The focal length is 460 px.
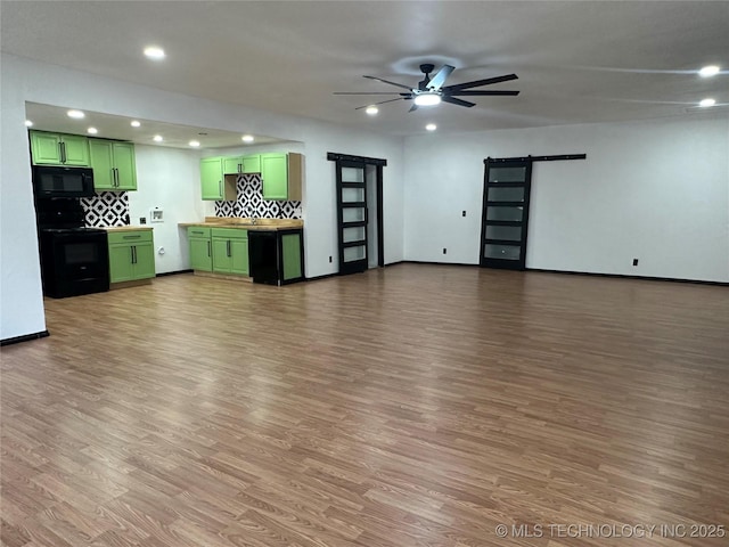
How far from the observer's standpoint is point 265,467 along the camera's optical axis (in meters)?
2.36

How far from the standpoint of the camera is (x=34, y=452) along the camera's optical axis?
8.19 ft

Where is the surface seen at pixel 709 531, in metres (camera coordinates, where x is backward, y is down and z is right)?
(-1.89, 1.05, 1.41)

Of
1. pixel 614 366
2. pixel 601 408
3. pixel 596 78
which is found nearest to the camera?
pixel 601 408

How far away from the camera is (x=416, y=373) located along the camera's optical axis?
3.65 meters

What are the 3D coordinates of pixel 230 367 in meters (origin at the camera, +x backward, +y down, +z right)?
(-3.78, 0.77, -1.09)

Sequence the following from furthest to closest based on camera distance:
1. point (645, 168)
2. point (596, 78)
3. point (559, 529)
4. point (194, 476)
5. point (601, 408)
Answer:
point (645, 168) > point (596, 78) > point (601, 408) > point (194, 476) > point (559, 529)

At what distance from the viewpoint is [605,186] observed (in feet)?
26.3

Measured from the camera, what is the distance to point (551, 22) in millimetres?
3375

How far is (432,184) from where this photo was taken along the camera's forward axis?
380 inches

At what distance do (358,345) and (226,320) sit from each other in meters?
1.79

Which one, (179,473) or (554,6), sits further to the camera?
(554,6)

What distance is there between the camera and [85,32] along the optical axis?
3590 mm

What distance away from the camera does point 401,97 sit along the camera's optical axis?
222 inches

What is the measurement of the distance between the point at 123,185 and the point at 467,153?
20.4ft

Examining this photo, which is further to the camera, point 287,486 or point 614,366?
point 614,366

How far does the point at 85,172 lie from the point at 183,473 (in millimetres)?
5849

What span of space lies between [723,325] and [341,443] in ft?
15.5

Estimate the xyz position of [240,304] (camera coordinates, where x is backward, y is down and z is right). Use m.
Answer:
(-6.12, 0.41, -1.63)

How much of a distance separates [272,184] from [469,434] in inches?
232

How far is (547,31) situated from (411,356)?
281cm

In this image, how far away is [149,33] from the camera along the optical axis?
11.8 ft

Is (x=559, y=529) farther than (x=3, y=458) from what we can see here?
No
